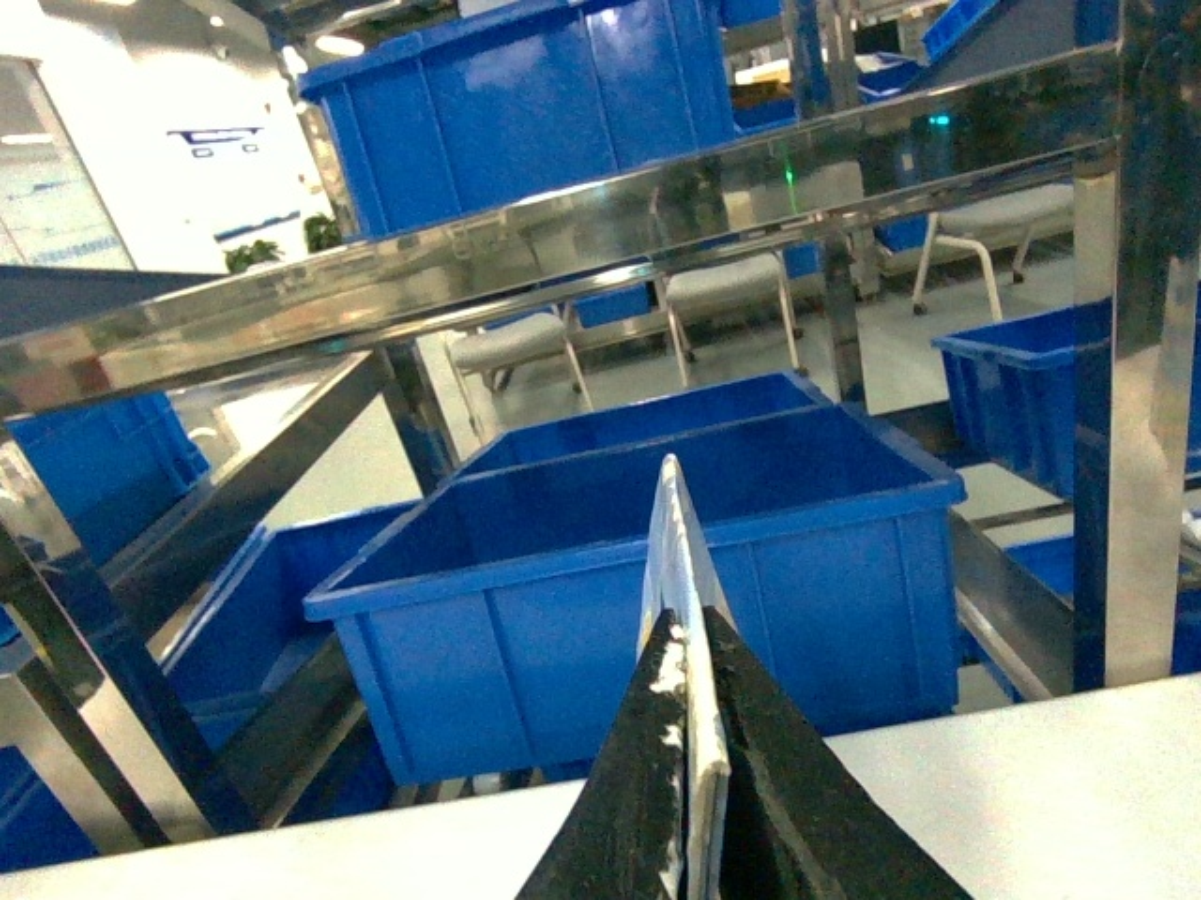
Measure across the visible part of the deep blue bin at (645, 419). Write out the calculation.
True size ≈ 47.6 cm
Endpoints: (473, 455), (813, 385)
Apparent size = sqrt((813 - 473)^2 + (455 - 385)^2) = 347 px
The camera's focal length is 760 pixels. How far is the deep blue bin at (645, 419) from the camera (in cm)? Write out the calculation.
Depth = focal length * true size / apparent size = 760 * 47.6 / 347 = 104.3 cm
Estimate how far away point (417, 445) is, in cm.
121.9
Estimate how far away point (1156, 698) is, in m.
0.429
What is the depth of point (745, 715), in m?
0.077
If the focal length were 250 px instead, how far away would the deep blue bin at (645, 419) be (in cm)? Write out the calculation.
Depth = focal length * true size / apparent size = 250 * 47.6 / 347 = 34.3 cm
